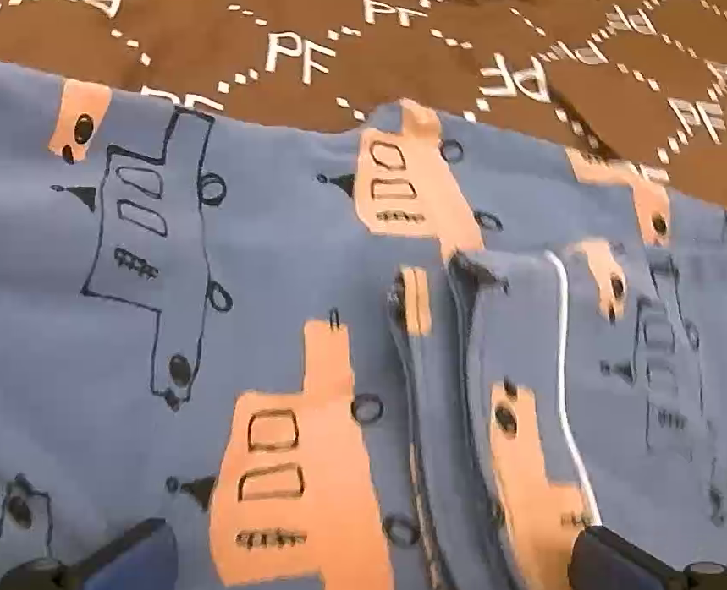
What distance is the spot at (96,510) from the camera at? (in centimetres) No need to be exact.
Around 14 cm
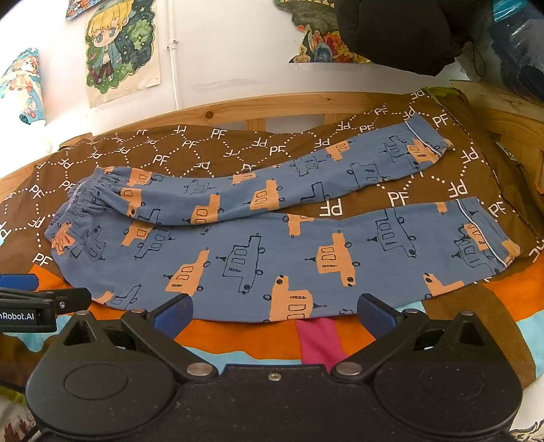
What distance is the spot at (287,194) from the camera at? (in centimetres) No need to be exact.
Around 37 cm
